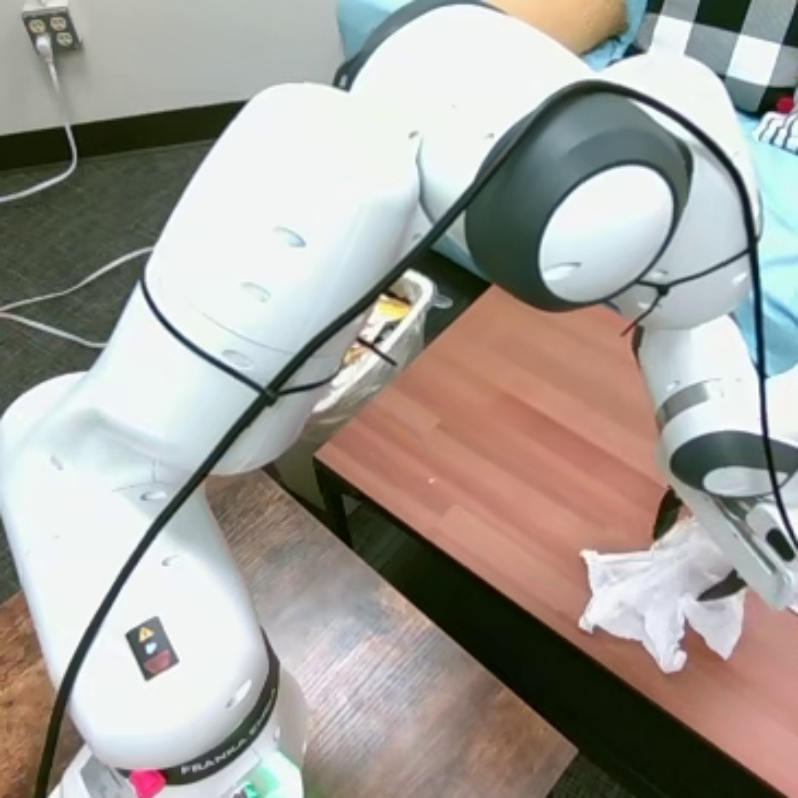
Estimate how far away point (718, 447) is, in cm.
67.6
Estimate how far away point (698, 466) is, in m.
0.688
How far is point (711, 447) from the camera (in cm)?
67.8
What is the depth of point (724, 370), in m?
0.712
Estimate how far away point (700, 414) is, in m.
0.690
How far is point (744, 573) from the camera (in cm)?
83.6
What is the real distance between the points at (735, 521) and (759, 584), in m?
0.062
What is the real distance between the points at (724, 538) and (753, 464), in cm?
20.4
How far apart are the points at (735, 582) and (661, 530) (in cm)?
10.5
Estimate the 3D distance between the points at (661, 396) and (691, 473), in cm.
7.0
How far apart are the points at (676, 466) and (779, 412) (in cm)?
9.2
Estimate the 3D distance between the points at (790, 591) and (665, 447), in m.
0.203
